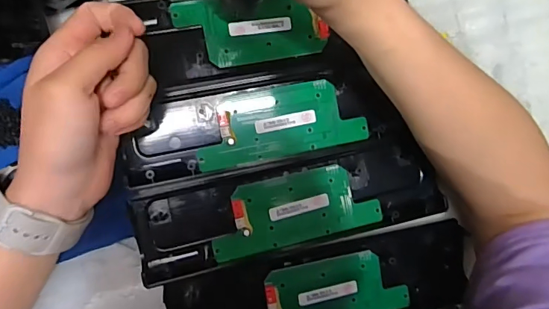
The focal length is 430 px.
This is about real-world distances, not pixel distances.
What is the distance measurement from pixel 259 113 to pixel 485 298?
0.684 ft

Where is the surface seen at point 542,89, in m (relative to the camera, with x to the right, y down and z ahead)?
(0.242, -0.059, 0.386)

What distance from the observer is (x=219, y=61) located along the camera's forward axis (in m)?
0.33

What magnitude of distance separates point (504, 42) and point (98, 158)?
13.77 inches

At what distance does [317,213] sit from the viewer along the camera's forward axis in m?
0.34

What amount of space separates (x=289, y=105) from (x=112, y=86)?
0.14 metres

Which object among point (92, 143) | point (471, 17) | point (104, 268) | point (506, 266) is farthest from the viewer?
point (471, 17)

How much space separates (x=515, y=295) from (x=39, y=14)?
0.35 meters

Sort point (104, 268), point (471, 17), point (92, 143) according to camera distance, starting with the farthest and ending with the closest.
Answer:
point (471, 17) > point (104, 268) > point (92, 143)

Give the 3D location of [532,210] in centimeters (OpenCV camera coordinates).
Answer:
(17.8, 3.9, 29.6)

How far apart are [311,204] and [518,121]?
0.518ft

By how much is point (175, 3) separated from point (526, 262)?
0.30 metres

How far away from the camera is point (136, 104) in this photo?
0.27 m

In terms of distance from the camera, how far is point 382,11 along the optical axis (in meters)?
0.22

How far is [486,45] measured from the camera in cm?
37.6

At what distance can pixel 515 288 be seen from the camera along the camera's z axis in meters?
0.27

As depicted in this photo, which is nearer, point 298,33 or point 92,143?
point 92,143

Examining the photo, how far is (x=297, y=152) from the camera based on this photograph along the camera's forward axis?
0.34 m

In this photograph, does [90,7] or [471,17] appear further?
[471,17]

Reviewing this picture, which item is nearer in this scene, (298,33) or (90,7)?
(90,7)

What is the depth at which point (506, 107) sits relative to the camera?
279 mm

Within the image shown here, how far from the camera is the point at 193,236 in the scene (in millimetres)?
338

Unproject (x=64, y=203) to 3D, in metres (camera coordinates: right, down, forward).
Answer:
(-0.118, 0.028, 0.242)
